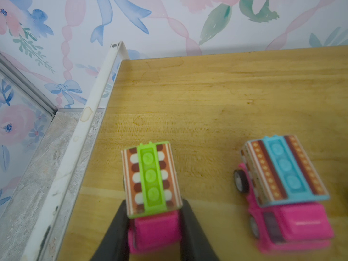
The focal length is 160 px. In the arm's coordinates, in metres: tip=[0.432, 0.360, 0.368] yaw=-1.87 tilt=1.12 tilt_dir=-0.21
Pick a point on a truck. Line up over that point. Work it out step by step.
Truck: at (150, 178)
Going straight down, the gripper lands at: (152, 209)
Gap right in the image: about 0.004 m
Gap up in the image: about 0.008 m
Image right, in the arm's axes = (cos(yaw), sin(yaw)) = (cos(-1.87), sin(-1.87)) = (-0.295, -0.956)
Image up, in the arm's axes = (-sin(yaw), cos(yaw)) = (0.956, -0.295)
Move = gap right * image right + gap up * image up = 0.004 * (-0.295, -0.956) + 0.008 * (0.956, -0.295) = (0.006, -0.006) m
Target = tip + move = (0.432, 0.360) + (0.006, -0.006) = (0.438, 0.354) m
Length of the move = sqrt(0.006^2 + (-0.006)^2) = 0.008 m
Lined up before moving (within 0.02 m)? 0.008 < 0.02, so yes
